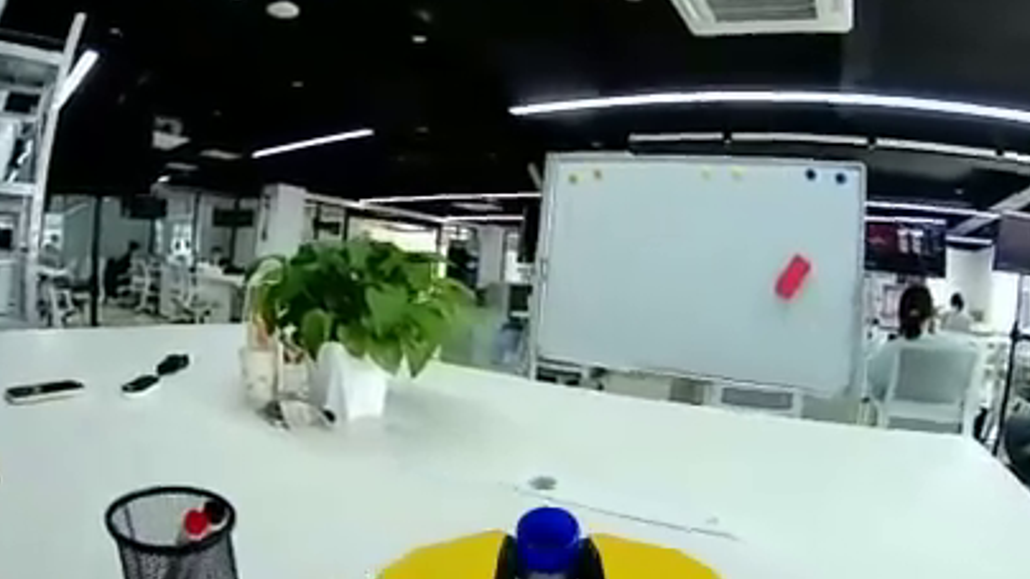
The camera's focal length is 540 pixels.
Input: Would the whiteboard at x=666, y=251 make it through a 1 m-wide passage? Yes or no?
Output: yes
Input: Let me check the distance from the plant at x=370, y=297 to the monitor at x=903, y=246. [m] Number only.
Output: 3.17
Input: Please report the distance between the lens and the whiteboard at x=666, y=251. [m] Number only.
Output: 1.41
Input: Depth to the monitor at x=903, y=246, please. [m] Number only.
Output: 2.68
